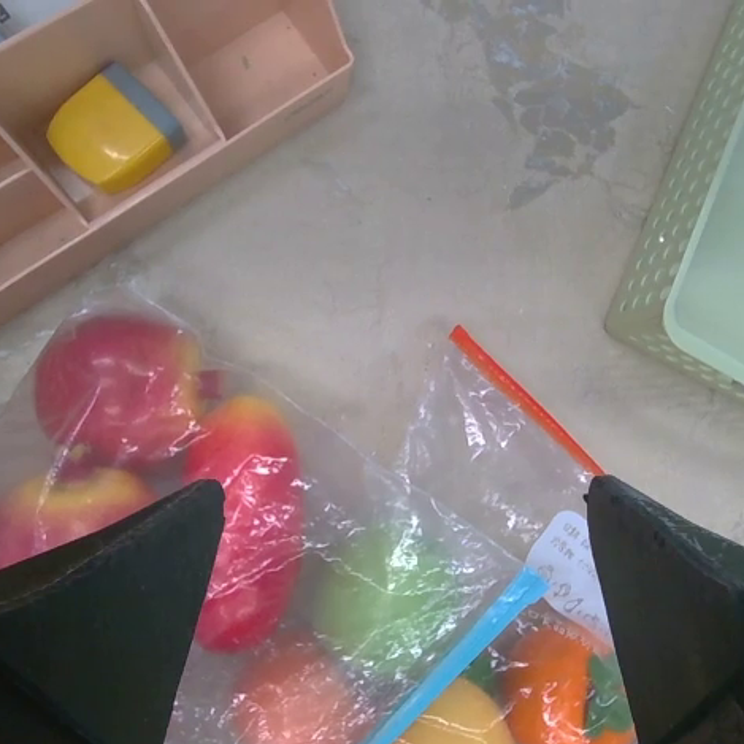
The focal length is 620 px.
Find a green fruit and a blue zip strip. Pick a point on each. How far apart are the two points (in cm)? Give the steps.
Green fruit: at (389, 609), depth ≈ 29.0 cm
Blue zip strip: at (527, 587), depth ≈ 29.8 cm
Difference in the image plane ≈ 6.6 cm
Depth difference = 29.8 − 29.0 = 0.8 cm
Total distance = √(difference in the image plane² + depth difference²) = √(6.6² + 0.8²) = 6.6 cm
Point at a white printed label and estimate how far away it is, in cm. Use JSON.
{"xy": [562, 551], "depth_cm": 36.0}
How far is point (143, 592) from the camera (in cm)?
10.5
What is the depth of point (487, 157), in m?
0.392
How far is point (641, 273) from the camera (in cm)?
38.4
